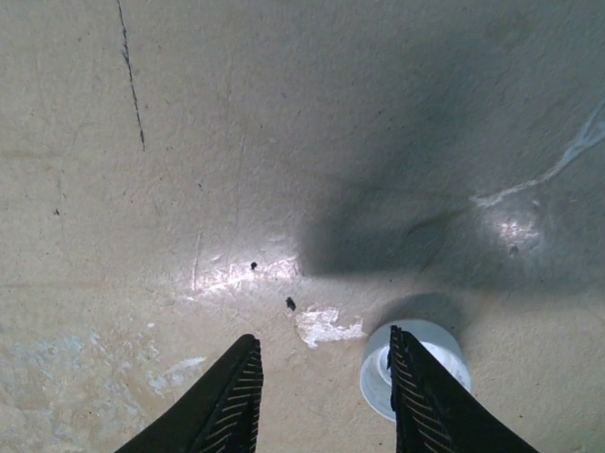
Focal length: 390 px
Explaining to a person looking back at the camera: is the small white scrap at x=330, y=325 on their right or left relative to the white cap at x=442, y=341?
right
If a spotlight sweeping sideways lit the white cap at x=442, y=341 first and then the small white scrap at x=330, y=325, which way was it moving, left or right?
left
